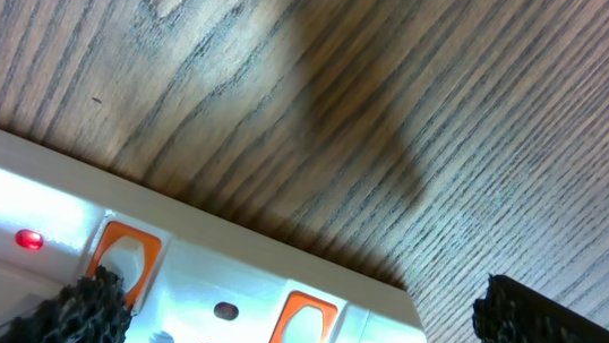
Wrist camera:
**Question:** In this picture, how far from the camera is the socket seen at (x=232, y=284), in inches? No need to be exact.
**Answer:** The depth is 4 inches.

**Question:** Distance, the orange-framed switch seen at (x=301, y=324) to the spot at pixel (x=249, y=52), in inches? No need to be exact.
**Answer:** Around 3 inches.

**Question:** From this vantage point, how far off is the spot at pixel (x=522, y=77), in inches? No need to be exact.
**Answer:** Looks like 4 inches.

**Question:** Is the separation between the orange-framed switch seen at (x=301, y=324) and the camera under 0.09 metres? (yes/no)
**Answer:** no

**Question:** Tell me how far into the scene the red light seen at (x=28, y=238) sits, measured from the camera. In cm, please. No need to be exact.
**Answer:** Around 10 centimetres.

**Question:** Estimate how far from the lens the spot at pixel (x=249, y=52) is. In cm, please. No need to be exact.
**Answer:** 10 centimetres from the camera.

